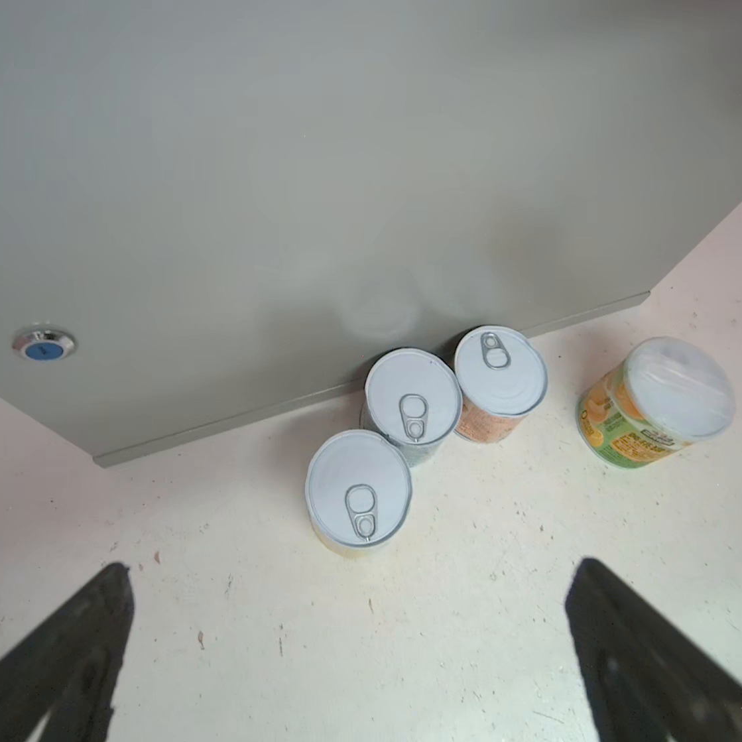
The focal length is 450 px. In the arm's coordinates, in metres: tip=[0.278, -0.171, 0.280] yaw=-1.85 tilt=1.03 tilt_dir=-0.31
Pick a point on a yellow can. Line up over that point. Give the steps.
Yellow can: at (357, 491)
Going straight down, the gripper lands at: (321, 627)
Error right in the picture ~ 0.023 m
Error up in the picture ~ 0.073 m
Picture right, in the arm's axes = (cos(yaw), sin(yaw)) = (cos(-1.85), sin(-1.85)) = (-0.276, -0.961)
Picture up, in the arm's axes = (-sin(yaw), cos(yaw)) = (0.961, -0.276)
Move = error right * picture right + error up * picture up = 0.023 * (-0.276, -0.961) + 0.073 * (0.961, -0.276) = (0.064, -0.042) m
Target = tip + move = (0.278, -0.171) + (0.064, -0.042) = (0.342, -0.213) m
Distance to move = sqrt(0.064**2 + (-0.042)**2) = 0.077 m
Lined up already (within 0.02 m)? 0.077 >= 0.02, so no
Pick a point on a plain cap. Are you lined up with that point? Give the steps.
Plain cap: at (656, 402)
Going straight down, the gripper lands at: (321, 627)
Error right in the picture ~ 0.237 m
Error up in the picture ~ 0.126 m
Picture right, in the arm's axes = (cos(yaw), sin(yaw)) = (cos(-1.85), sin(-1.85)) = (-0.276, -0.961)
Picture up, in the arm's axes = (-sin(yaw), cos(yaw)) = (0.961, -0.276)
Move = error right * picture right + error up * picture up = 0.237 * (-0.276, -0.961) + 0.126 * (0.961, -0.276) = (0.056, -0.263) m
Target = tip + move = (0.278, -0.171) + (0.056, -0.263) = (0.334, -0.434) m
Distance to move = sqrt(0.056**2 + (-0.263)**2) = 0.269 m
Lined up (within 0.02 m)? 0.269 >= 0.02, so no
